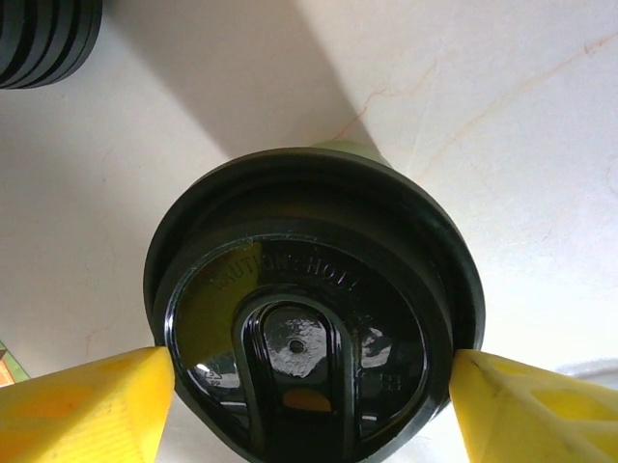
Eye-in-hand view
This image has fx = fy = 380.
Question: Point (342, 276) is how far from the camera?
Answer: 83 millimetres

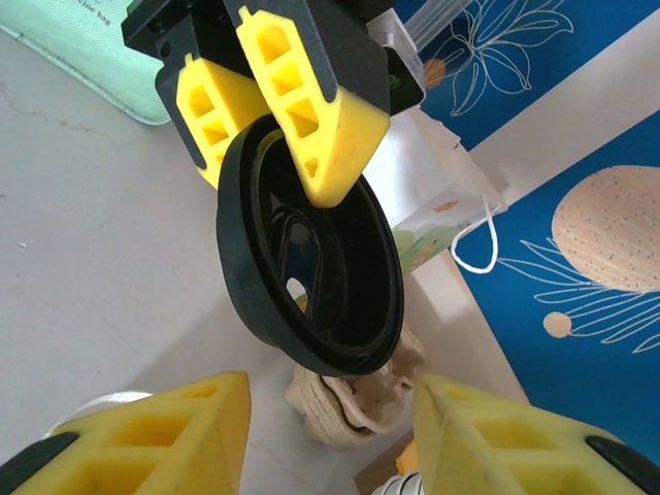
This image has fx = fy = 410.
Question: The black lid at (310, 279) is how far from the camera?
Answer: 147 millimetres

